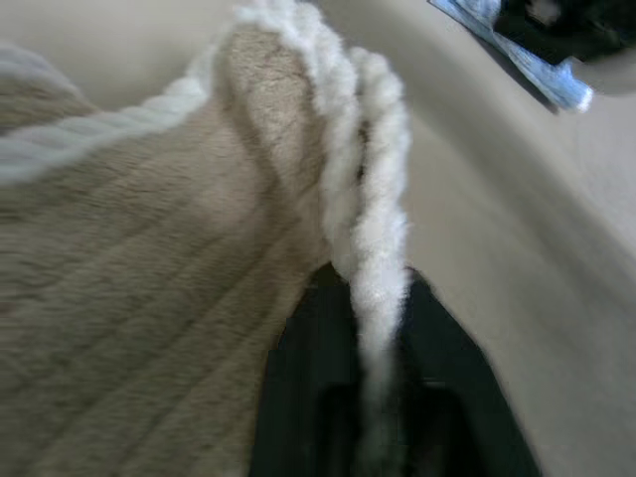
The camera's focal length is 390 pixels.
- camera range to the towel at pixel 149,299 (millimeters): 74
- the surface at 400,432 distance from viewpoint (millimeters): 62
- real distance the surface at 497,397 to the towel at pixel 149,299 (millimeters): 62
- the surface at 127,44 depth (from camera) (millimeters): 136
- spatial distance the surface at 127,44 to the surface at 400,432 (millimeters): 148
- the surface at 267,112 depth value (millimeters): 99
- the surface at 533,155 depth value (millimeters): 263
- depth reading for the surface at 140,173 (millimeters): 85
